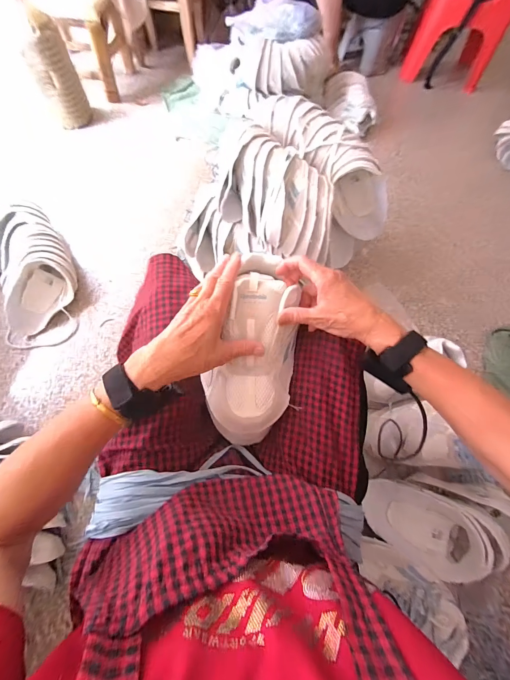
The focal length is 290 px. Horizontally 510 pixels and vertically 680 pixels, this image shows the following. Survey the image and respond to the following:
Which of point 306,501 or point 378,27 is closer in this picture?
point 306,501

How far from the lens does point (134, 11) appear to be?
124.2cm

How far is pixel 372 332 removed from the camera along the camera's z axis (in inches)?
12.94

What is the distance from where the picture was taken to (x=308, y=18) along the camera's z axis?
1.035m

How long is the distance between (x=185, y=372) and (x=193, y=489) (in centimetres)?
13.1

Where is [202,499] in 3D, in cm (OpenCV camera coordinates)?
(-5.6, 17.1, 30.9)

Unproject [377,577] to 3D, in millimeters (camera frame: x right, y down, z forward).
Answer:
(241, 467, 565)

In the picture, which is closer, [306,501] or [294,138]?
[306,501]

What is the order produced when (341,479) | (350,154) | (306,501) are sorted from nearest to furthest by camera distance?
1. (306,501)
2. (341,479)
3. (350,154)

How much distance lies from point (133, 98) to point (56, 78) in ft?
1.088

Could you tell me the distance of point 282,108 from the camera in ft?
2.400

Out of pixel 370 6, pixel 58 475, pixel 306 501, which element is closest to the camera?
pixel 58 475

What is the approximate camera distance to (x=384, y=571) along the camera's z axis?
568 mm

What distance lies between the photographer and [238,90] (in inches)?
45.50

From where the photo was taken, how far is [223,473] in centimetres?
37.0

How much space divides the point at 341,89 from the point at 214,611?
177.0 cm

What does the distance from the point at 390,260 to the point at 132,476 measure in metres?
1.026

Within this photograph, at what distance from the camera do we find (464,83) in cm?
151.0

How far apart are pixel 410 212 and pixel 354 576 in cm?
123.0

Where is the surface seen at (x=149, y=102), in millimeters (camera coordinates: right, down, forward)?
(-483, -1088, 1319)

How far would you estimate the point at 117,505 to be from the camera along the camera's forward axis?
1.150 feet

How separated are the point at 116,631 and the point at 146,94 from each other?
1807mm

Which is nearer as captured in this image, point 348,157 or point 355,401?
point 355,401
